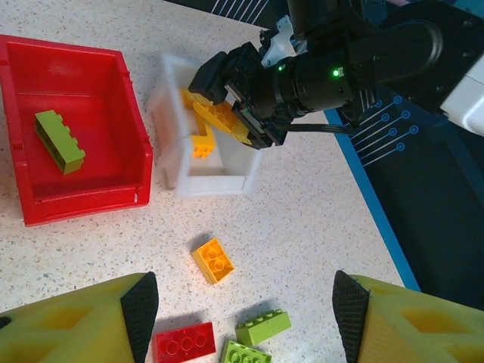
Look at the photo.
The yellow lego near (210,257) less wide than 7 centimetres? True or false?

true

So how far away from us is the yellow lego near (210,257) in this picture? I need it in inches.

14.7 inches

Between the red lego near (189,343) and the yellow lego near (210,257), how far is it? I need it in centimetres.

10.0 centimetres

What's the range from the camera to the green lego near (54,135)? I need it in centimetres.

31.0 centimetres

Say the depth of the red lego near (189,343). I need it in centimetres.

31.1 centimetres

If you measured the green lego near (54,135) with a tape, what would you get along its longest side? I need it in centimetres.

6.9 centimetres

